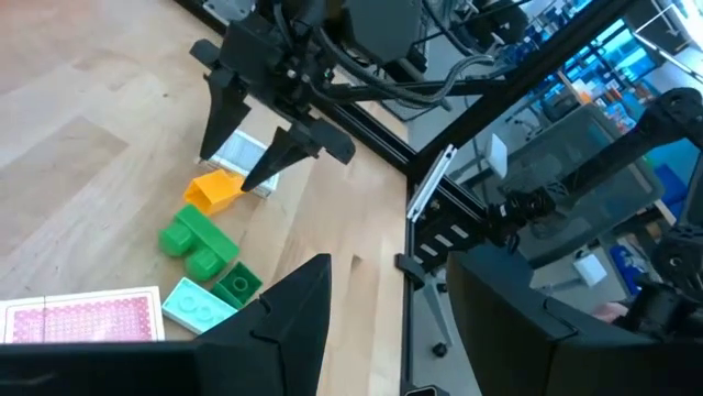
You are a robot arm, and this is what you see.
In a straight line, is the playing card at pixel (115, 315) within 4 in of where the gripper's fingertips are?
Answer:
Nope.
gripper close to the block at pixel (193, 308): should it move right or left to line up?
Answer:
Left.
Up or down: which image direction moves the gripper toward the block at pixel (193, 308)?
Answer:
Down.
